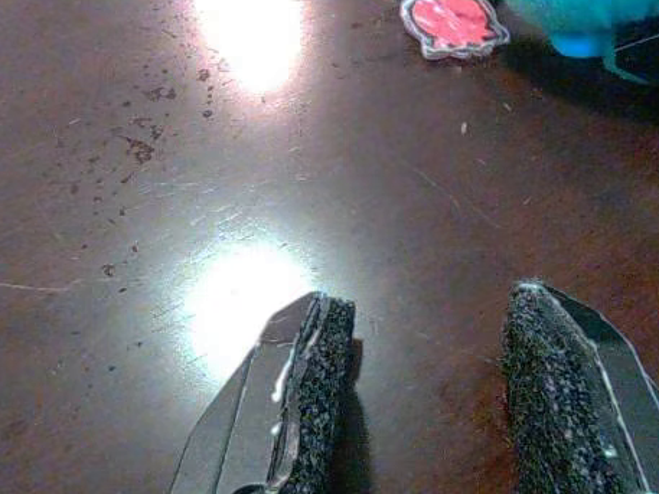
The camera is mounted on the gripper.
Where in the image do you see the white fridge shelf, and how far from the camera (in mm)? not in this picture
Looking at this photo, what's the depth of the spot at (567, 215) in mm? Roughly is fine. 137 mm
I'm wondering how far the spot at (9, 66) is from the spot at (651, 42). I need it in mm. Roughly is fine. 171 mm
